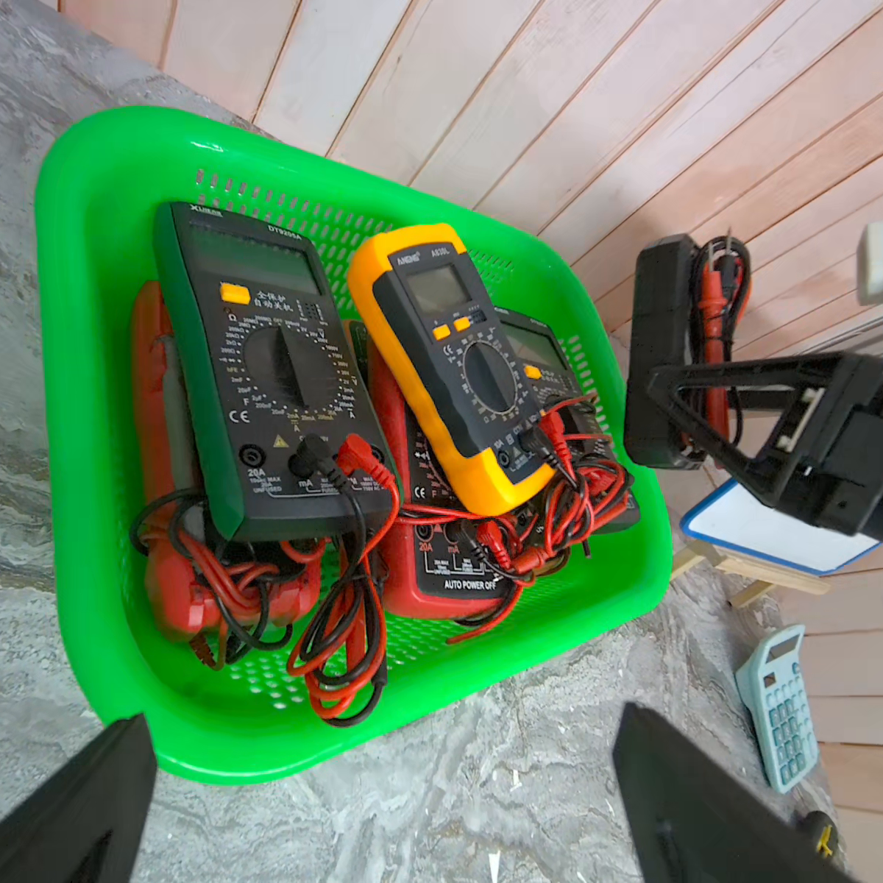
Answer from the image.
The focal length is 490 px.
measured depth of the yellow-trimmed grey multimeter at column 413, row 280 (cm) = 24
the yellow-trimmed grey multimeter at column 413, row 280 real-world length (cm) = 14
